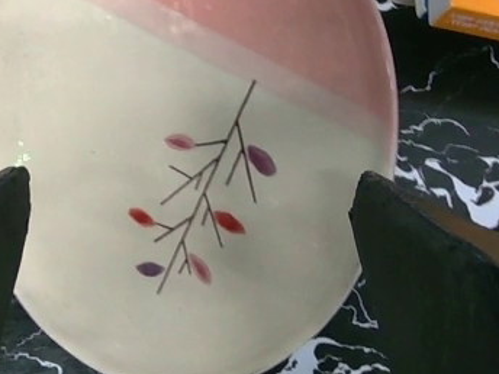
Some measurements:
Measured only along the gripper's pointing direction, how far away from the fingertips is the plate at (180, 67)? 5.7 centimetres
